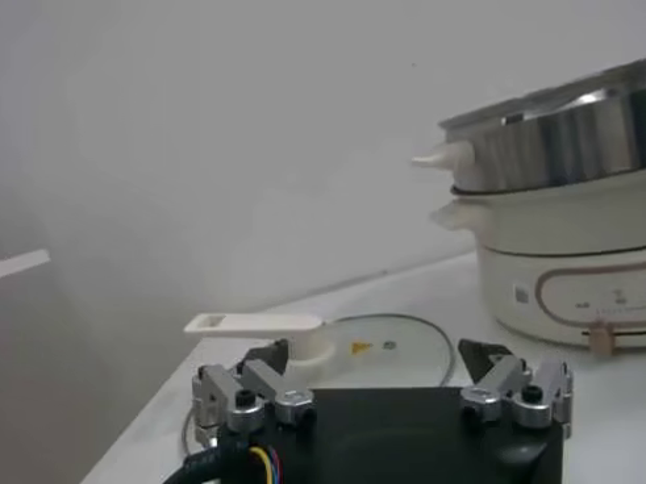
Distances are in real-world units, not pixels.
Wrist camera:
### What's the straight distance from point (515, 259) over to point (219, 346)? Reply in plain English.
Best guess: 18 in.

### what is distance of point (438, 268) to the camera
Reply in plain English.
Somewhere near 27 in.

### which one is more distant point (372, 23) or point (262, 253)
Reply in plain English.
Point (262, 253) is farther.

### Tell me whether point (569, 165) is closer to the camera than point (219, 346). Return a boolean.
True

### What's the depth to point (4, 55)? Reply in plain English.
That's 29 in.

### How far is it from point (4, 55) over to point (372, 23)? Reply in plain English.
My estimate is 24 in.

